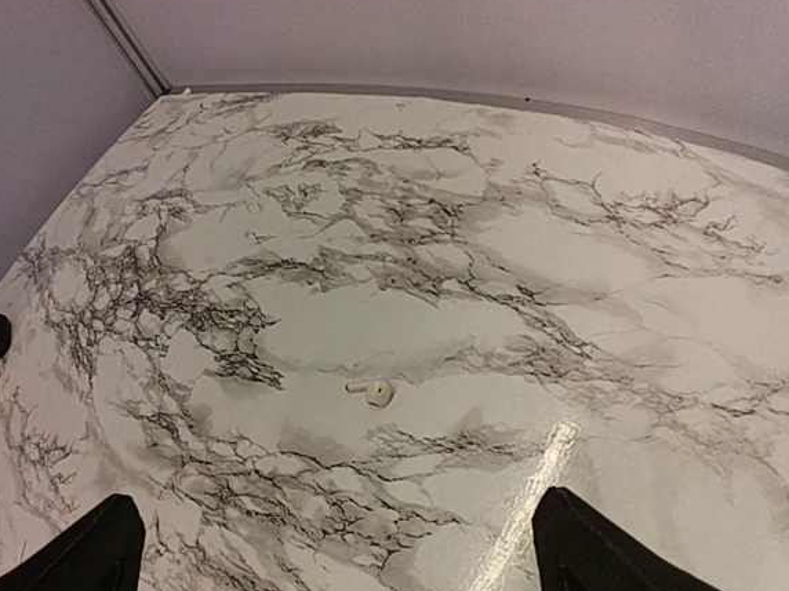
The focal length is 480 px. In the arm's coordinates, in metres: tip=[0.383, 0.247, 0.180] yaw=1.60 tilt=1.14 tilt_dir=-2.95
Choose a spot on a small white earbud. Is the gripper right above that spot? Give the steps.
Small white earbud: pixel (380, 391)
Going straight down, the gripper lands at: (445, 565)
Error right in the image ~ -0.031 m
Error up in the image ~ 0.109 m
Image right, in the arm's axes = (cos(yaw), sin(yaw)) = (cos(1.60), sin(1.60)) = (-0.029, 1.000)
Image up, in the arm's axes = (-sin(yaw), cos(yaw)) = (-1.000, -0.029)
Move = error right * image right + error up * image up = -0.031 * (-0.029, 1.000) + 0.109 * (-1.000, -0.029) = (-0.108, -0.034) m
Target = tip + move = (0.383, 0.247) + (-0.108, -0.034) = (0.275, 0.213) m
Length of the move = sqrt((-0.108)**2 + (-0.034)**2) = 0.113 m
Lined up (within 0.02 m)? 0.113 >= 0.02, so no
